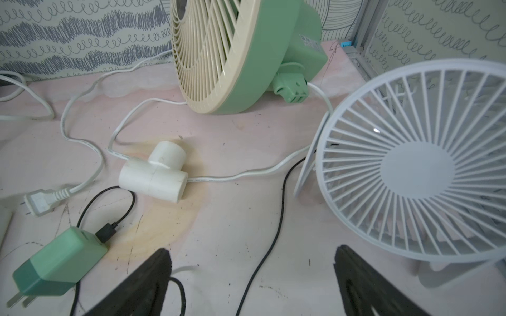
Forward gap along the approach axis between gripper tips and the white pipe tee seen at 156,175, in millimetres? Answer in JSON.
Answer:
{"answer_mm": 97}
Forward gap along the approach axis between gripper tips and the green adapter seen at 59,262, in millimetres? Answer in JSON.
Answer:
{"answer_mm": 33}
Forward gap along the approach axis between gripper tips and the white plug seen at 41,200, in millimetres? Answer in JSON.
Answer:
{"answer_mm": 104}
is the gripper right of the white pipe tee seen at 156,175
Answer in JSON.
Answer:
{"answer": true}
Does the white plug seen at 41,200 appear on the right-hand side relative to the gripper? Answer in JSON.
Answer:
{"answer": false}
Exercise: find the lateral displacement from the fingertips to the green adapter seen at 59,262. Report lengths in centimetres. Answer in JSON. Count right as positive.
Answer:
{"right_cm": -16.4}
